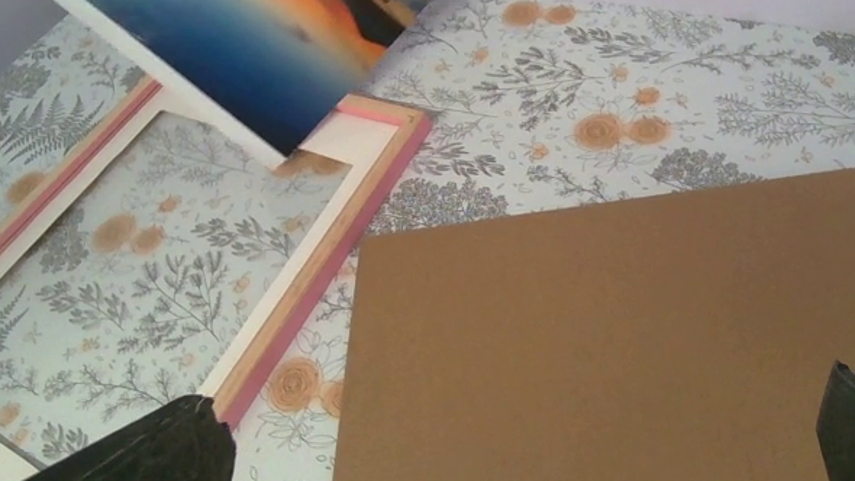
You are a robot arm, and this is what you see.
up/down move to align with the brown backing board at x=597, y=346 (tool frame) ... 19 cm down
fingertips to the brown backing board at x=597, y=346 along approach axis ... 26 cm
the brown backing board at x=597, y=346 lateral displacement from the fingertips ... 5 cm to the right
